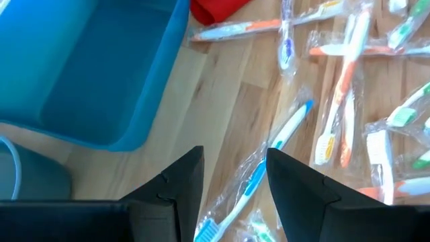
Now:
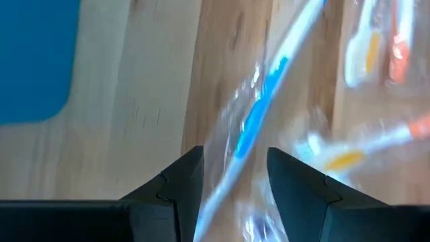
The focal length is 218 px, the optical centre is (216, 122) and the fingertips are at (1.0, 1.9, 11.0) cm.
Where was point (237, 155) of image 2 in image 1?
[245, 194]
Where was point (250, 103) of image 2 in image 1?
[257, 163]
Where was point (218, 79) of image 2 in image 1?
[239, 147]
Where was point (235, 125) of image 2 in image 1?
[246, 176]
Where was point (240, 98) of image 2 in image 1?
[251, 159]
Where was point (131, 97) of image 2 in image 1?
[184, 147]
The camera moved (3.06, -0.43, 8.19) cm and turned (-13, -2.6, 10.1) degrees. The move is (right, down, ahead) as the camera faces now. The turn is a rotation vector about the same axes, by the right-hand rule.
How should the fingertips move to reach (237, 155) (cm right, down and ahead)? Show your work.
Same point in image 1: (245, 194)
Lens distortion: small
Without the rotation = (245, 194) rotated by (13, 2.6, -10.1) degrees = (261, 136)
Shift in x = 261 - 237 = 24 px
Pixels from centre = 261 - 216 = 45 px
Depth = (focal length * move right - pixels from centre * move ahead) / shift = (218 * 3.06 - 45 * 8.19) / 24 = (667.08 - 368.55) / 24 = 298.53 / 24 = 12.4 cm
Right of the camera = (x - centre x) * depth / focal length = (237 - 216) * 12.4 / 218 = 1.2 cm
Down from the camera = (y - centre y) * depth / focal length = (155 - 122) * 12.4 / 218 = 1.9 cm
From the fingertips = (right, down, depth) - fingertips = (1.2, 1.9, 12.4) - (1.0, 1.9, 11.0) = (0.2, 0.0, 1.4) cm
If I closed now, would that point be between the fingertips? maybe
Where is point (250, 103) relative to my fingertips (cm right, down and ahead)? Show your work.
Same point in image 1: (257, 163)
Lens distortion: small
Without the rotation = (257, 163) rotated by (13, 2.6, -10.1) degrees = (269, 105)
Shift in x = 269 - 250 = 19 px
Pixels from centre = 269 - 216 = 53 px
Depth = (focal length * move right - pixels from centre * move ahead) / shift = (218 * 3.06 - 53 * 8.19) / 19 = (667.08 - 434.07) / 19 = 233.01 / 19 = 12.3 cm
Right of the camera = (x - centre x) * depth / focal length = (250 - 216) * 12.3 / 218 = 1.9 cm
Down from the camera = (y - centre y) * depth / focal length = (103 - 122) * 12.3 / 218 = -1.1 cm
From the fingertips = (right, down, depth) - fingertips = (1.9, -1.1, 12.3) - (1.0, 1.9, 11.0) = (0.9, -3.0, 1.3) cm
If I closed now, would that point be between the fingertips? no
